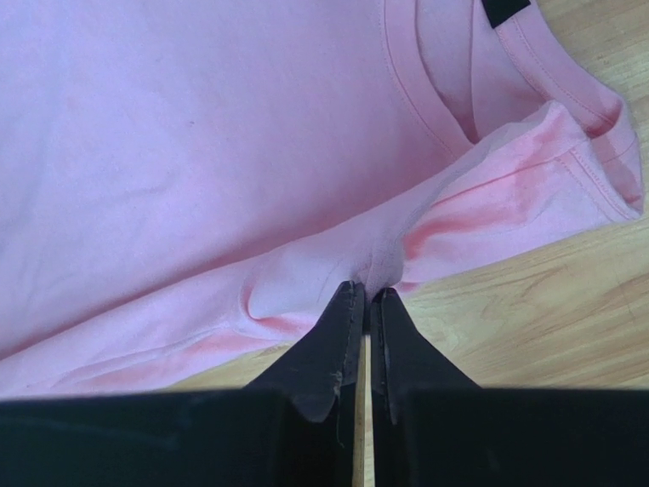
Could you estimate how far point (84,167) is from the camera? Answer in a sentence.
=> I'd estimate 14.4 in.
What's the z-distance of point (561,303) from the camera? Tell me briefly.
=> About 12.1 in.
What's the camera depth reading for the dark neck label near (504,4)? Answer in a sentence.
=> It's about 10.4 in away.
